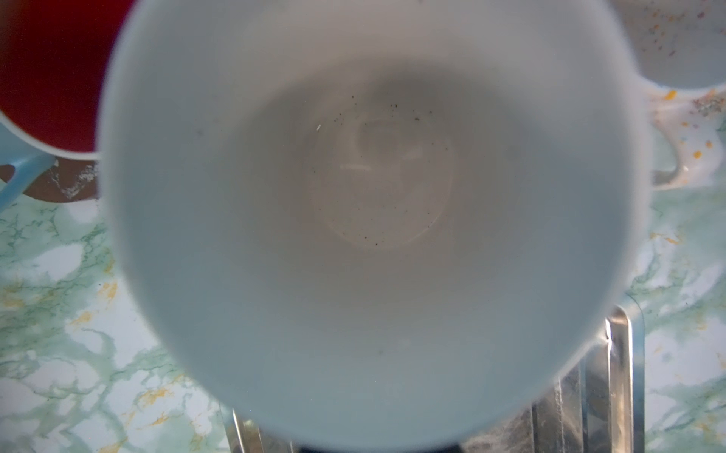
The range from the camera to point (672, 317) is twenty-two centimetres.
In camera coordinates, point (648, 327) has a depth of twenty-two centimetres.
In the comparison between point (427, 408) and point (670, 355), the closer to the camera is point (427, 408).
